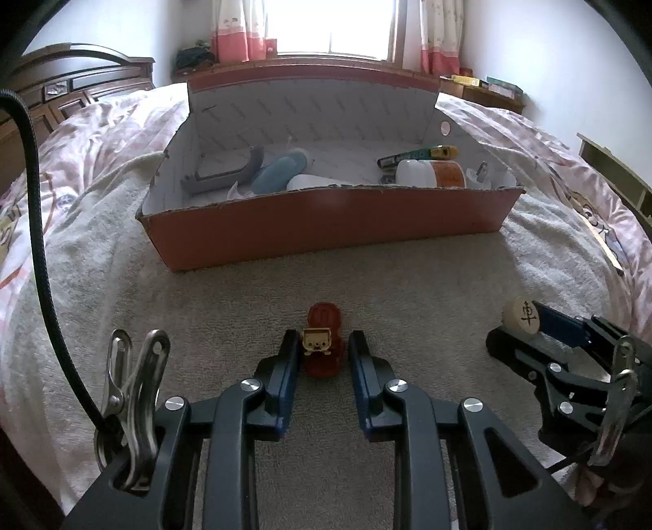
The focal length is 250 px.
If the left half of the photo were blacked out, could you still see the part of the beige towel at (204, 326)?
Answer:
no
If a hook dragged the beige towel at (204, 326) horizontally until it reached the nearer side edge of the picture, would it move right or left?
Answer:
left
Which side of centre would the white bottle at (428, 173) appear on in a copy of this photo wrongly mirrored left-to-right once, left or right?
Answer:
left
